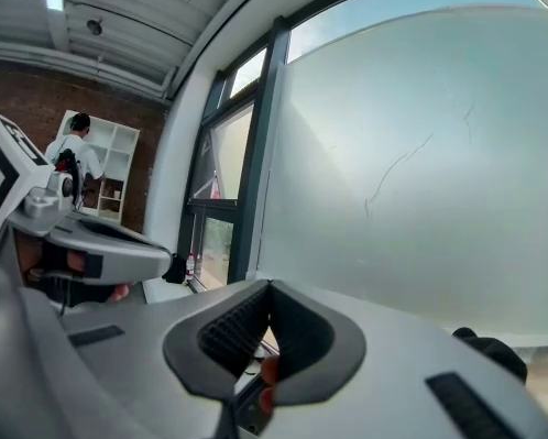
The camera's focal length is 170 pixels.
Query: Which has the lower depth value, pixel (284, 86) or pixel (318, 123)?
Result: pixel (318, 123)
Query: How far back from the lens is pixel (267, 124) (centimetres)?
Result: 75.8 cm
Query: is the camera less than 40 cm away from pixel (298, 277)
Write 1 for yes and 0 for no.
Result: 0
Query: I need the actual distance from pixel (382, 287) to pixel (284, 86), not the on-screen one. Answer in centimetres.
Result: 104.8 cm
Query: Where along the depth axis is pixel (382, 287), counting from the camera (centimetres)?
Result: 42.7 cm
Query: Where along the depth axis is pixel (343, 193), counting from the camera (centimetres)?
Result: 53.2 cm
Query: At what distance from the camera does pixel (236, 293) appear (centimetres)?
Result: 8.8 cm
Query: Estimate the real-world distance between pixel (298, 277) and pixel (343, 193). Answer in centimetres.
Result: 36.1 cm
